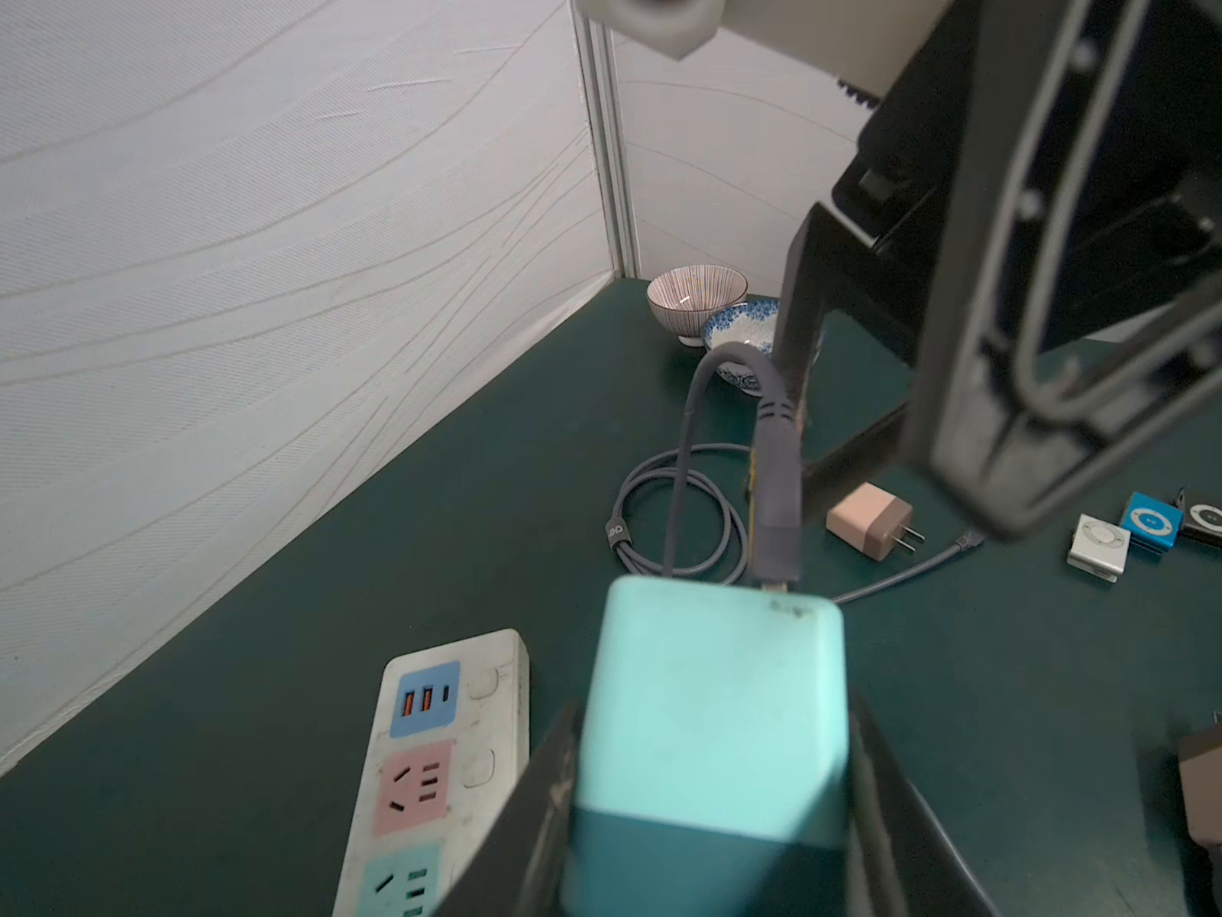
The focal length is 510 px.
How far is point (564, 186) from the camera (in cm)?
65.9
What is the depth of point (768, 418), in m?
0.103
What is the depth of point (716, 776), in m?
0.075
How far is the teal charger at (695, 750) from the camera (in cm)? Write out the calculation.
True span ≈ 4.1 cm
Edge pixels: (579, 745), (848, 757)
Apparent span = √((848 − 579)² + (757 − 745)²) = 269 px
Depth = focal length × true span / apparent span = 510 × 4.1 / 269 = 7.8 cm
